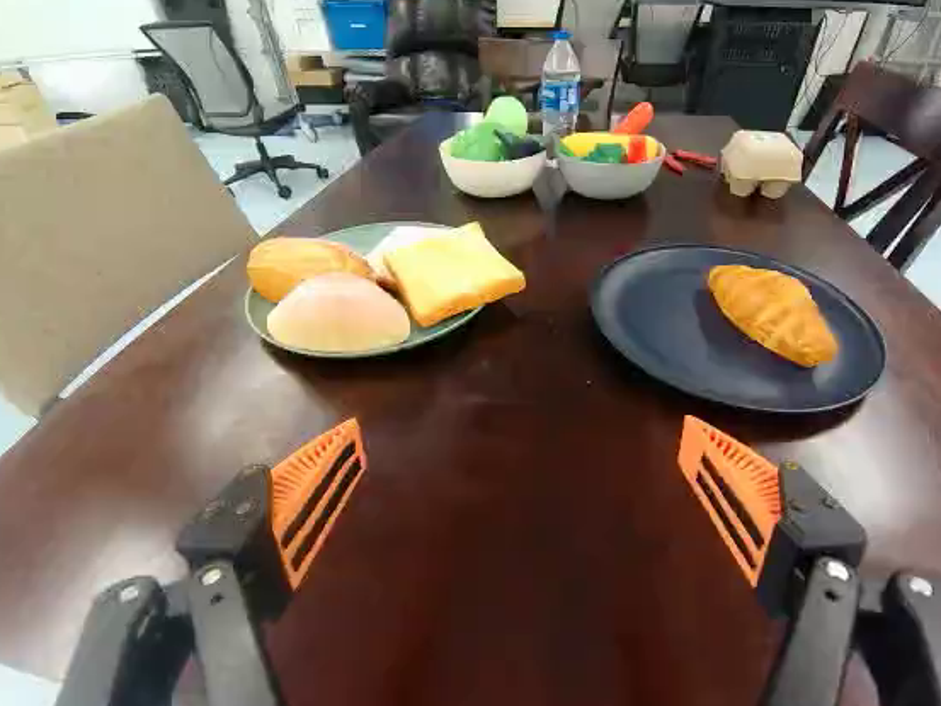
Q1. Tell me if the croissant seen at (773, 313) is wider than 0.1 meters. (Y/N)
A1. N

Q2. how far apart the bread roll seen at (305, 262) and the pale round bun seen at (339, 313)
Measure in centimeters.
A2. roughly 9.5 centimeters

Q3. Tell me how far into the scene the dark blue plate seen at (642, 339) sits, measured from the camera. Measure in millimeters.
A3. It's roughly 371 millimeters from the lens.

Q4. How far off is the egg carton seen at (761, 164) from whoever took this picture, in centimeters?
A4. Looks like 60.1 centimeters.

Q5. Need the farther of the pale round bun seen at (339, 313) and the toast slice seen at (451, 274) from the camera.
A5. The toast slice is farther.

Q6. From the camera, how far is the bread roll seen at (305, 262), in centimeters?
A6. I'd say 38.1 centimeters.

